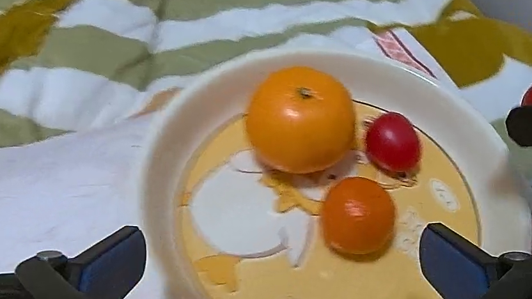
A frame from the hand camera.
Input: What's smaller in real life, the small red fruit at <391, 140> or the small orange at <298, 120>?
Output: The small red fruit.
Input: From the camera's view, to reach the small red fruit at <391, 140>, which way must the small orange at <298, 120> travel horizontally?
Output: Right.
